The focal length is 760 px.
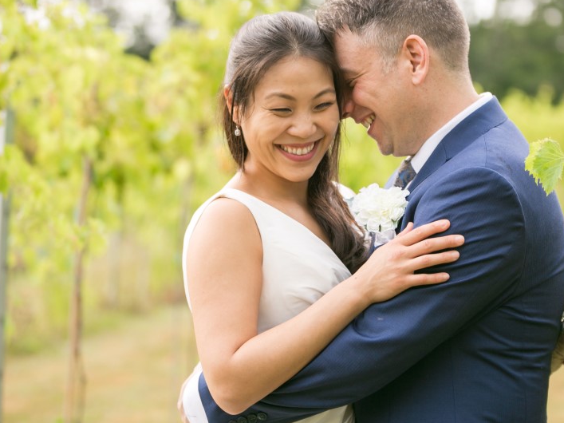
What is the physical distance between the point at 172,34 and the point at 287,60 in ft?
12.4

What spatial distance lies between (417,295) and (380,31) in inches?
37.5

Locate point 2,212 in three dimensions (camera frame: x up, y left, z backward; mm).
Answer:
(-6, 1544, -4307)

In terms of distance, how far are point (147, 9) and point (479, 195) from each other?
41.0 m

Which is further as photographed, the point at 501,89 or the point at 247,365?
the point at 501,89

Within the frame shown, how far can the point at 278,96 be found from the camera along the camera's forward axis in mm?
2475

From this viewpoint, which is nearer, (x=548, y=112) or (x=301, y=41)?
(x=301, y=41)

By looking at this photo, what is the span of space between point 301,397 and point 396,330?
0.36 m

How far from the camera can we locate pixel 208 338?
7.38 ft

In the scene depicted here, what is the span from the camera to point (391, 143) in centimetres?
269

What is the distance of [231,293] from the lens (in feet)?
7.44

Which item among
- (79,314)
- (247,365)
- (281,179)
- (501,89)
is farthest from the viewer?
(501,89)

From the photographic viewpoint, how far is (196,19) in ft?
19.4

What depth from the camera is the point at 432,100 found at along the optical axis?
2545 mm

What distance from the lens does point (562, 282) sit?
7.75 feet

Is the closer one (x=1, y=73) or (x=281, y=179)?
(x=281, y=179)

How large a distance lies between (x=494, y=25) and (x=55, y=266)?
157ft

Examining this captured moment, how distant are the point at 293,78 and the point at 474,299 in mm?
911

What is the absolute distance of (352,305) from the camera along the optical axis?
2.16m

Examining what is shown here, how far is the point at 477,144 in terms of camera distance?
230 centimetres

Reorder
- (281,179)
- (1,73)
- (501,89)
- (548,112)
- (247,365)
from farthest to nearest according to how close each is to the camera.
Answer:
(501,89), (548,112), (1,73), (281,179), (247,365)

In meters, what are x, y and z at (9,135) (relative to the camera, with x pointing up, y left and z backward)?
(0.42, 1.49, -4.27)

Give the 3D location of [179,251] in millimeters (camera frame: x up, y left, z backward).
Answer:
(-338, 878, -6567)
